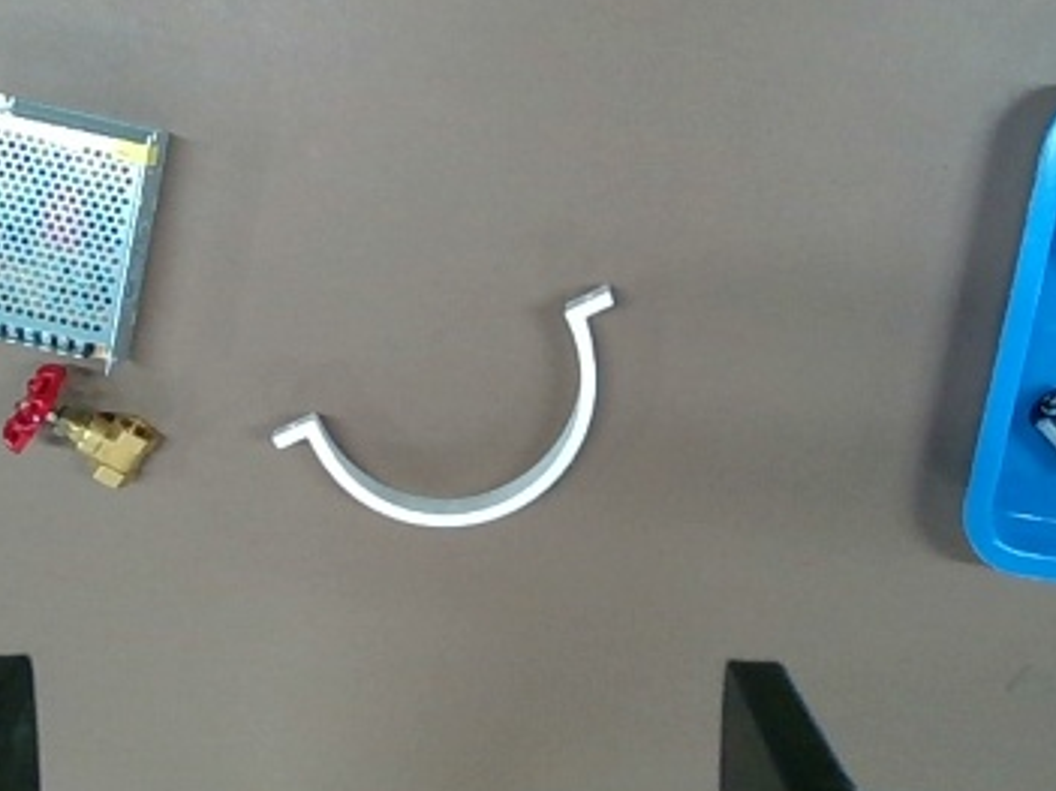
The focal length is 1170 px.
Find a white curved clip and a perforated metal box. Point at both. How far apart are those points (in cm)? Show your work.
White curved clip: at (404, 509), depth: about 63.9 cm
Perforated metal box: at (58, 187), depth: about 60.2 cm
Difference across the image: about 24.8 cm
Depth difference = 63.9 - 60.2 = 3.7 cm
Distance = sqrt(difference across the image^2 + depth difference^2) = sqrt(24.8^2 + 3.7^2) = 25.1 cm
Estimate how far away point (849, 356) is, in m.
0.638
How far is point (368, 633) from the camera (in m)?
0.672
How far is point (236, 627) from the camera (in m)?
0.674
